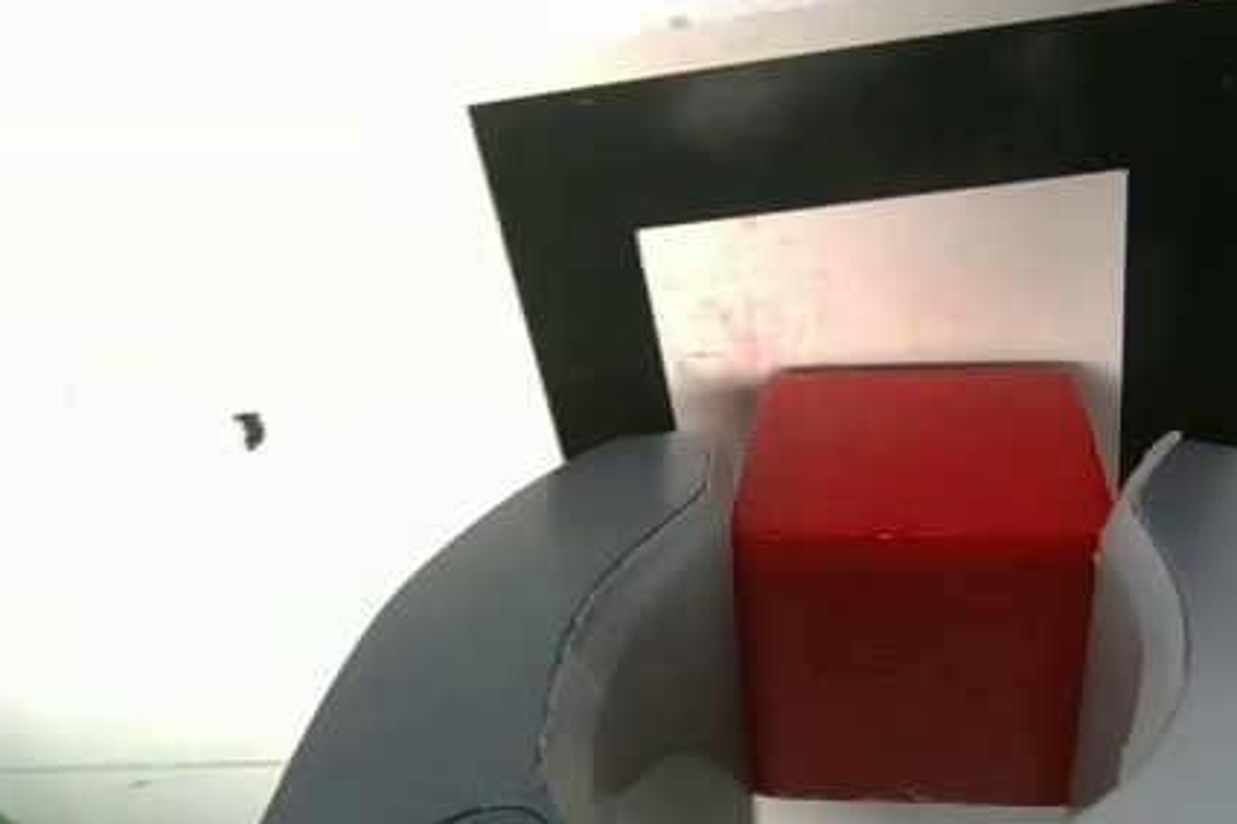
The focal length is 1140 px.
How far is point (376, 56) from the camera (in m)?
0.139
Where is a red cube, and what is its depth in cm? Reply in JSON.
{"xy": [918, 580], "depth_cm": 11.6}
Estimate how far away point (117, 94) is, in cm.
14.6
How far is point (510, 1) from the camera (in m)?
0.134
